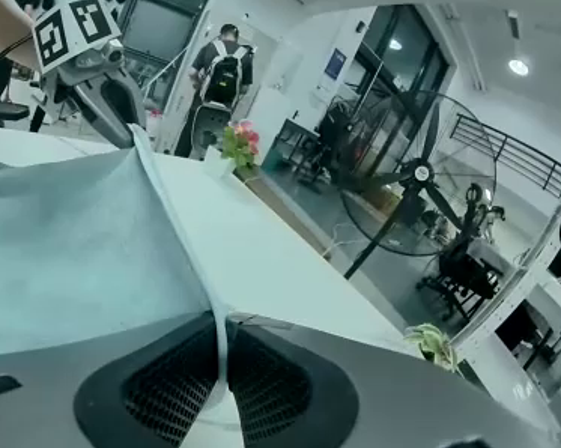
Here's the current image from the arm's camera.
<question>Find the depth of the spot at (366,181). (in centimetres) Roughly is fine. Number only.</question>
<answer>112</answer>
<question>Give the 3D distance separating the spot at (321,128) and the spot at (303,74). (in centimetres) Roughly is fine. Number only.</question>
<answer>99</answer>
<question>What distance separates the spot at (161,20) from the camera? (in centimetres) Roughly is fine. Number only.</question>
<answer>197</answer>
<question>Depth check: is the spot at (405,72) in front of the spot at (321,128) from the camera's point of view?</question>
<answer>no</answer>
